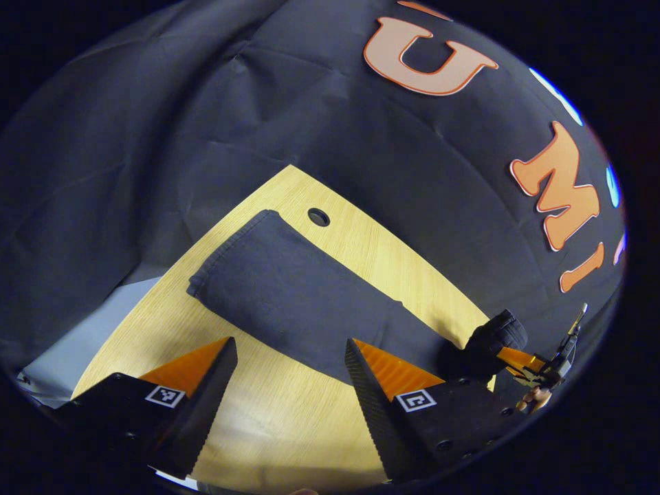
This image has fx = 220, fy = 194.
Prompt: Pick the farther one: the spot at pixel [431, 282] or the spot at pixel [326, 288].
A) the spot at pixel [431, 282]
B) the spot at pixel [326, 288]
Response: A

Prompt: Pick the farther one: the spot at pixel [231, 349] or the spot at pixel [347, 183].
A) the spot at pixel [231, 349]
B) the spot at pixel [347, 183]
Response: B

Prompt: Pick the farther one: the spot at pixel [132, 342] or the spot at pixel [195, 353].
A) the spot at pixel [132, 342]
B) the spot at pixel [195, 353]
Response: A

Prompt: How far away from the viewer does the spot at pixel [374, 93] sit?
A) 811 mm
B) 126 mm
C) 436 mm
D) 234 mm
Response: C

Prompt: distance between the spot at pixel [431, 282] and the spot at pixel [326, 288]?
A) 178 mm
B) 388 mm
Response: B

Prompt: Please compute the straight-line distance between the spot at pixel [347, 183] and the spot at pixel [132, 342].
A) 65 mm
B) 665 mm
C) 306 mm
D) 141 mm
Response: B

